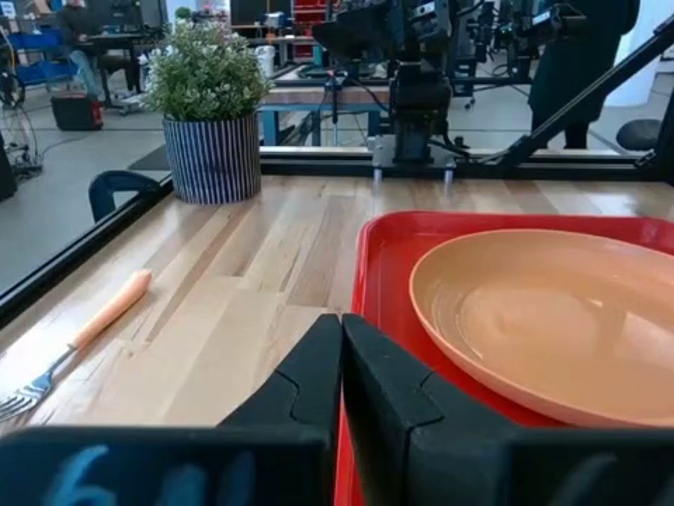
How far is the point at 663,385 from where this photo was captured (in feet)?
1.047

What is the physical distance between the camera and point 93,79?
450.0 centimetres

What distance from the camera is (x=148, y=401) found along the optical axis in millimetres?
316

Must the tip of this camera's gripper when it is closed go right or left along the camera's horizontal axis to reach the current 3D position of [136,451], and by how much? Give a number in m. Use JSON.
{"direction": "left", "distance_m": 0.017}

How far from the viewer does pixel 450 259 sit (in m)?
0.430

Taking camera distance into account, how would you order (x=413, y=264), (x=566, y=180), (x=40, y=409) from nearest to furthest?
(x=40, y=409)
(x=413, y=264)
(x=566, y=180)

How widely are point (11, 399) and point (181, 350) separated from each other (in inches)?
4.90

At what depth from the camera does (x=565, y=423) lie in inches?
10.97

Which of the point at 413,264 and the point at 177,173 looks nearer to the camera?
the point at 413,264

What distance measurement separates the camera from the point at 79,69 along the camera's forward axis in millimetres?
4457

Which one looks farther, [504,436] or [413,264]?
[413,264]

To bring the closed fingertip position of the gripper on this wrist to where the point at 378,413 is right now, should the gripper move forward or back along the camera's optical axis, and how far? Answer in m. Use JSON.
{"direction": "back", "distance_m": 0.036}

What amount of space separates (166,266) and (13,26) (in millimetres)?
5095

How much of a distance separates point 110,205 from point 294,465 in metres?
0.686

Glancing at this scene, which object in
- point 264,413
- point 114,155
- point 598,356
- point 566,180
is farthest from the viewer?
point 114,155

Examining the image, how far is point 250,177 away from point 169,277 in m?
0.235

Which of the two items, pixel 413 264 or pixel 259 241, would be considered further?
pixel 259 241

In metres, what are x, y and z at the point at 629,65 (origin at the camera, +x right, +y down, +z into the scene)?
(0.395, -0.254, 0.645)

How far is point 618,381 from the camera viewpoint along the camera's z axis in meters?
0.323

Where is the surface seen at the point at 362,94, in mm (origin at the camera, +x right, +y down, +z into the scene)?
(89, -568, 1652)

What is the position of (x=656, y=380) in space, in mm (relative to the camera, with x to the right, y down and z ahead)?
(217, 87, 323)

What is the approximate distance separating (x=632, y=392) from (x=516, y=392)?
10.0 cm

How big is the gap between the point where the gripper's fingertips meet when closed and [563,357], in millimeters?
292

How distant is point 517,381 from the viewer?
0.320 metres

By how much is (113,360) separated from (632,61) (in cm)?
73.2

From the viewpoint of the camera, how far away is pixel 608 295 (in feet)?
1.356

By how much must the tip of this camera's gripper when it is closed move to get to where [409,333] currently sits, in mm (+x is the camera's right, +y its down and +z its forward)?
(57, 46, 268)
